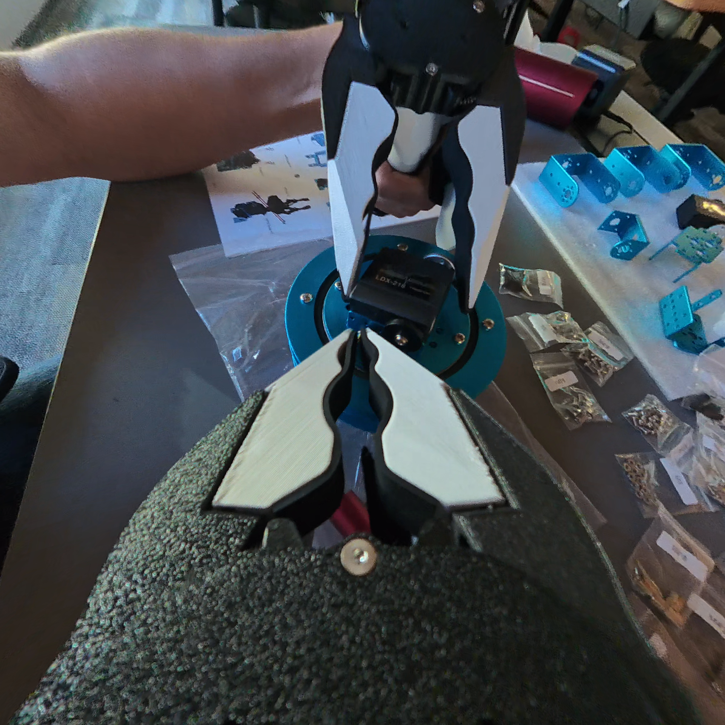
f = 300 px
Pixel [535, 398] is more remote from the camera than pixel [318, 309] by 7 cm.
distance from pixel [197, 322] to the printed sheet seen at [274, 192] is roughly 17 cm
Of pixel [360, 119] and the printed sheet seen at [274, 192], the one nearer the lens is pixel [360, 119].
The segment joining pixel [458, 409] and pixel [360, 119] has a length of 14 cm.
The distance between the lens and pixel [696, 96] is 119 cm.
In camera coordinates, pixel [71, 276] has a depth of 113 cm.
Between pixel [458, 409] and pixel [197, 322], the object deeper in the scene is pixel [197, 322].
